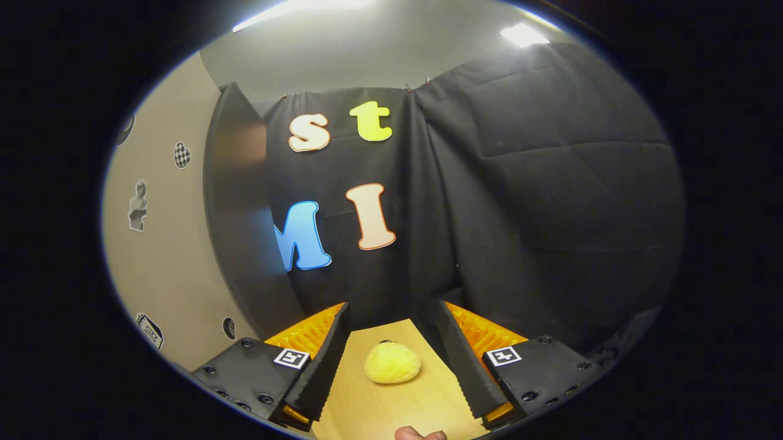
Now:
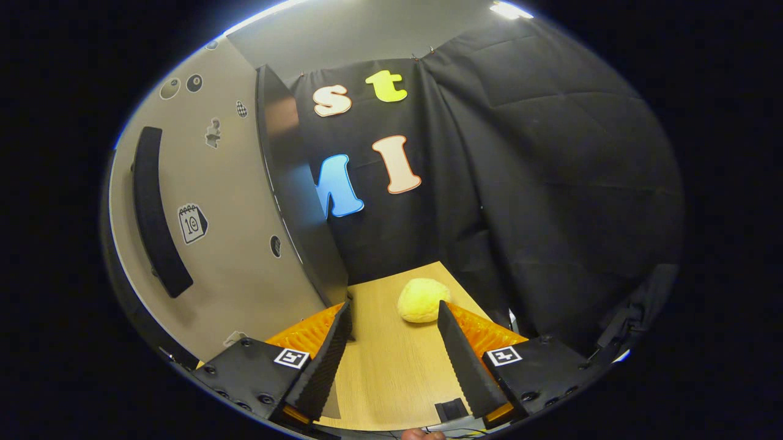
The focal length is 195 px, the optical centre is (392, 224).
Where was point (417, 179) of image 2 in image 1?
[391, 236]
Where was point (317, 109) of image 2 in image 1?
[291, 141]
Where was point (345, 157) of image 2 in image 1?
[314, 205]
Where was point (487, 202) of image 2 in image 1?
[464, 263]
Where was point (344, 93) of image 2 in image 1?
[324, 124]
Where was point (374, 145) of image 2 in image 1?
[348, 193]
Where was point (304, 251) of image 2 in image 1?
[262, 328]
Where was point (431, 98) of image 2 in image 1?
[417, 140]
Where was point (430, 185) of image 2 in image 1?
[405, 242]
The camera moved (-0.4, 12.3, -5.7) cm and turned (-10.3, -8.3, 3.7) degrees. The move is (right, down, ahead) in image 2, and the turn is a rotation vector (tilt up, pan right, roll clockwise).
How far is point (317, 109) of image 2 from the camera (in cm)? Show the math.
In image 1: (291, 141)
Lens distortion: too large to triangulate
Estimated depth ≈ 71.3 cm
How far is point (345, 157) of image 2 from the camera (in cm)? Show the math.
In image 1: (314, 205)
Lens distortion: too large to triangulate
Estimated depth ≈ 78.2 cm
